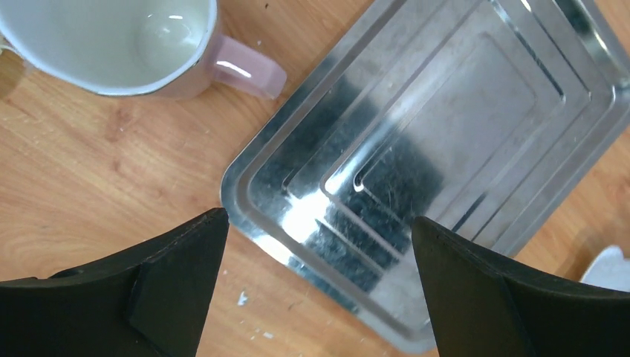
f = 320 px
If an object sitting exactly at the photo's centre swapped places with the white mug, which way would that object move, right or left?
left
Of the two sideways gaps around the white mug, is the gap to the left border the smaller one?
yes
